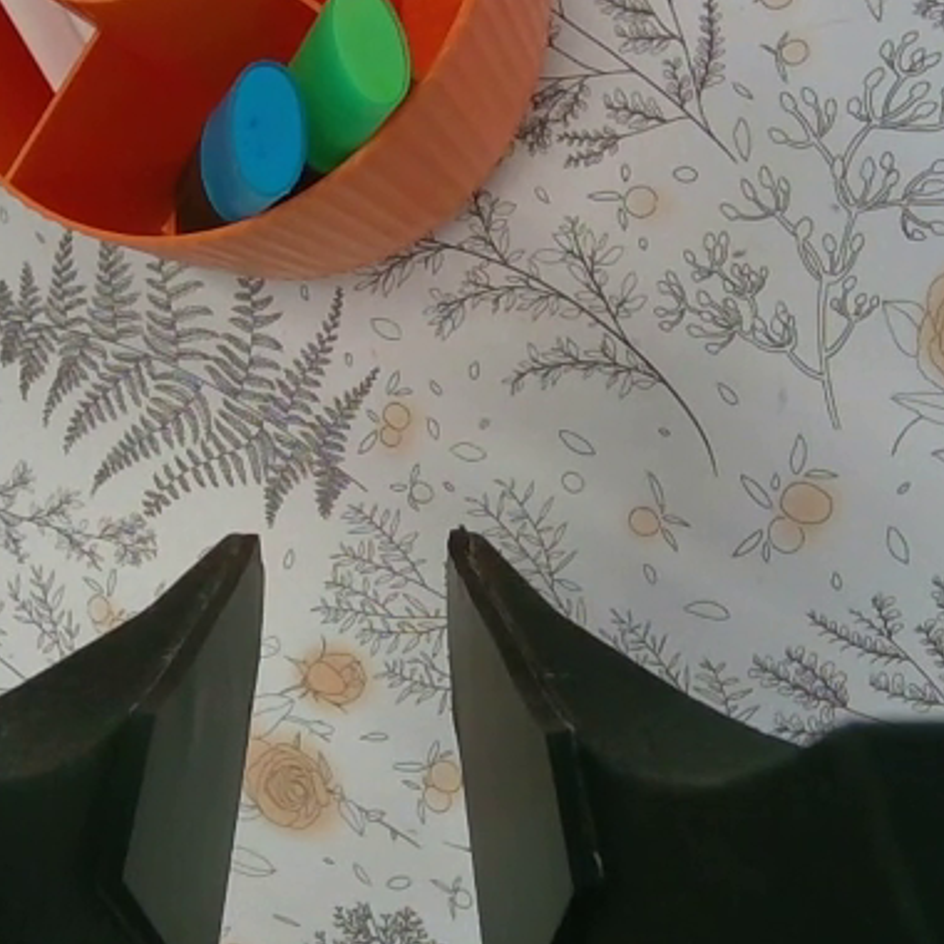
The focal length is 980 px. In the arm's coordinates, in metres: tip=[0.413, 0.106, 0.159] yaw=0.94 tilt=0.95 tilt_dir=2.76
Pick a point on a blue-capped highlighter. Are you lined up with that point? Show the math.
Blue-capped highlighter: pixel (247, 165)
Where the gripper would land, going straight down: (521, 513)
Gap right in the image: about -0.029 m
Gap up in the image: about 0.070 m
Image right, in the arm's axes = (cos(yaw), sin(yaw)) = (cos(0.94), sin(0.94)) = (0.590, 0.808)
Image up, in the arm's axes = (-sin(yaw), cos(yaw)) = (-0.808, 0.590)
Move = gap right * image right + gap up * image up = -0.029 * (0.590, 0.808) + 0.070 * (-0.808, 0.590) = (-0.074, 0.018) m
Goal = tip + move = (0.413, 0.106) + (-0.074, 0.018) = (0.339, 0.124) m
Distance to move = sqrt((-0.074)^2 + 0.018^2) = 0.076 m
Lined up (within 0.02 m)? 0.076 >= 0.02, so no
